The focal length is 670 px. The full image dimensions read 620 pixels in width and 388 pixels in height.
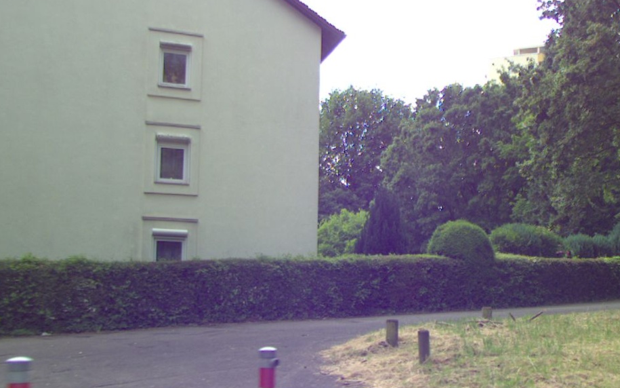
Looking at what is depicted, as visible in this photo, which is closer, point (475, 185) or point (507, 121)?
point (507, 121)

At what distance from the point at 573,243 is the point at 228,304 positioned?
16531mm

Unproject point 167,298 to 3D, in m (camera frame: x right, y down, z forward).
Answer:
(-3.28, 2.31, 15.44)

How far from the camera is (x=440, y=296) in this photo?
1917cm

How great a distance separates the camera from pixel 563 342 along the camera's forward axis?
8.72m

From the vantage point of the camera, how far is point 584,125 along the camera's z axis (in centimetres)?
1732

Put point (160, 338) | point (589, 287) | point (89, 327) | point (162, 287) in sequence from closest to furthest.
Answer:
point (160, 338) → point (89, 327) → point (162, 287) → point (589, 287)

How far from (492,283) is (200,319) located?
372 inches

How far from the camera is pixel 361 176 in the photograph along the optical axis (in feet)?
192

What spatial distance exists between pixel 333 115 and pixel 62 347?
2131 inches

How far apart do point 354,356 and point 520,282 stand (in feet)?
44.5

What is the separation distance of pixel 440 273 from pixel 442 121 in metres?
29.3

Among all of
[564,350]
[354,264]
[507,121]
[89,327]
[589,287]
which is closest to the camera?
[564,350]

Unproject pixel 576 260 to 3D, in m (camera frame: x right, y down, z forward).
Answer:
(9.34, 2.24, 23.20)

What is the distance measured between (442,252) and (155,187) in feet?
28.8

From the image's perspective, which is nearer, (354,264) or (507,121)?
(354,264)

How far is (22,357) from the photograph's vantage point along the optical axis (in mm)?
9830

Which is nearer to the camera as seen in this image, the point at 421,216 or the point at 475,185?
the point at 421,216

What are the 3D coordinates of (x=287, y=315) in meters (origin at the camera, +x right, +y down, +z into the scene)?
(-0.54, 2.91, 16.67)

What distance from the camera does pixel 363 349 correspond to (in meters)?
9.25

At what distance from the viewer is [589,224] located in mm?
32972

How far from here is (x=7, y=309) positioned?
13.9m

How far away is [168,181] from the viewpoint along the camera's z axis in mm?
19366
